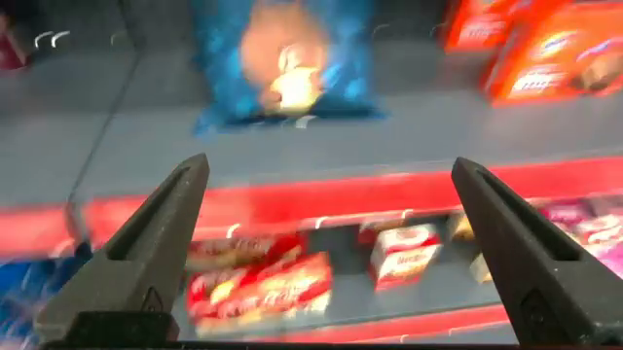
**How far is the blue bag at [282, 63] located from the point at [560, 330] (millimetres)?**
312 mm.

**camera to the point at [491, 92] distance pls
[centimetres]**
38 cm.

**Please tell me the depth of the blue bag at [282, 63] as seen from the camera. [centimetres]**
33 cm.

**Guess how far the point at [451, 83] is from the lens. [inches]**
16 in.

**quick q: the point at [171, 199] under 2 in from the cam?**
No.

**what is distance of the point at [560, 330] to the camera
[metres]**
0.07 m.

